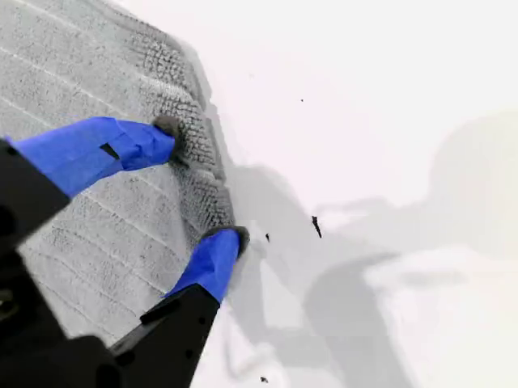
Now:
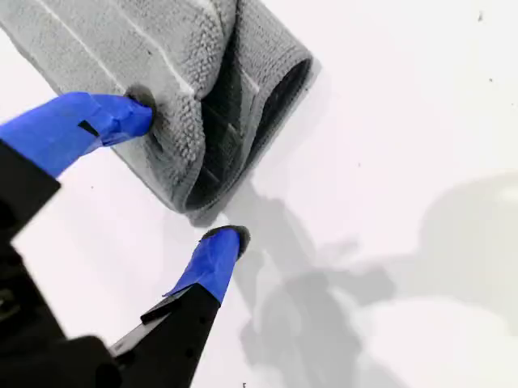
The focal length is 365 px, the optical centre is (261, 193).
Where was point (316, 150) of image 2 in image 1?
out of view
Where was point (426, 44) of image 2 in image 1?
out of view
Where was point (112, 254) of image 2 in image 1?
out of view
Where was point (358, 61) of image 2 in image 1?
out of view
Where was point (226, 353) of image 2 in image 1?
out of view
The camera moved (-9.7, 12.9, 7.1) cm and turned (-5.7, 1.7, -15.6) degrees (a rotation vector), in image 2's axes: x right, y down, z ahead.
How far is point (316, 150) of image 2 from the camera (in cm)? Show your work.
Match in image 1: out of view, so can't triangulate
Depth by eye ≈ 14.9 cm
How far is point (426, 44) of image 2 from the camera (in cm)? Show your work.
Match in image 1: out of view, so can't triangulate
Depth by eye ≈ 12.5 cm
